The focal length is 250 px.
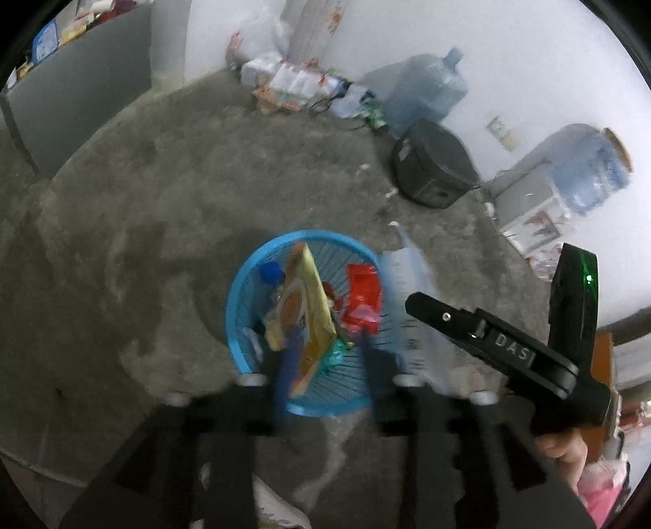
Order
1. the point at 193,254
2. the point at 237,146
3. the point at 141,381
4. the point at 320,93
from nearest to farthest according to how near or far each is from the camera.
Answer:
the point at 141,381 < the point at 193,254 < the point at 237,146 < the point at 320,93

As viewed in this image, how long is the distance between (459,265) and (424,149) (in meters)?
0.373

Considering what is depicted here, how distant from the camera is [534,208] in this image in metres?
0.730

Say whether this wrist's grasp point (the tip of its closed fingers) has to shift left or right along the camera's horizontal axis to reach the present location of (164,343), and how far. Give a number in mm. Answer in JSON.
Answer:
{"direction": "left", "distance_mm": 310}

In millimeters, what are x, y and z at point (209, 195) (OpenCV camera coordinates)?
(-276, -182, 533)

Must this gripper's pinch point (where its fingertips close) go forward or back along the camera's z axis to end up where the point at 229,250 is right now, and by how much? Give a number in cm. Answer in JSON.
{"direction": "forward", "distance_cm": 37.8}

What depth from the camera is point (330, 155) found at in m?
0.696

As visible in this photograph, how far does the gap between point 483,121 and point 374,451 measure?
122.6 cm

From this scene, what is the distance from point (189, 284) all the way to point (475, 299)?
79.0cm

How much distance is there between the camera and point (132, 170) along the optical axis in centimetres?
48.1

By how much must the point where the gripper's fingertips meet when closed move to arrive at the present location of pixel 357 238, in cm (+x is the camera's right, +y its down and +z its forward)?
(8.0, -11.9, 48.6)

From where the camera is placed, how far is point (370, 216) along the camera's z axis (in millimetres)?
658

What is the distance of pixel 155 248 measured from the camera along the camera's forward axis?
1.480 feet

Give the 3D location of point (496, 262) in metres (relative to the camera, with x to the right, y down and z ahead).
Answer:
(0.656, -0.036, 0.798)

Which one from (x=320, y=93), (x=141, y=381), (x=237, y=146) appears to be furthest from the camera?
(x=320, y=93)

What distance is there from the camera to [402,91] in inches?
28.24

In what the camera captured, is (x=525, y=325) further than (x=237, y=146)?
Yes

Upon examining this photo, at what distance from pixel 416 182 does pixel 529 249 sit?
2.453 feet

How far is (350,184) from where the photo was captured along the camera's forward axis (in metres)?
0.677

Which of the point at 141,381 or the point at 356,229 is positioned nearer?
the point at 141,381

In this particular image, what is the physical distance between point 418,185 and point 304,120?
1.415 feet

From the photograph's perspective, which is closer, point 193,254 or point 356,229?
point 193,254

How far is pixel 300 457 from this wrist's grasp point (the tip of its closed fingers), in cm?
44.8

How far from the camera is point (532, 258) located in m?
0.903

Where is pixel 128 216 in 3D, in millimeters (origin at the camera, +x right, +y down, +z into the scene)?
(-464, -132, 447)

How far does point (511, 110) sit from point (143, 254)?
1.330 m

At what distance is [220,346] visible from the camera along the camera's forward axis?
0.440 meters
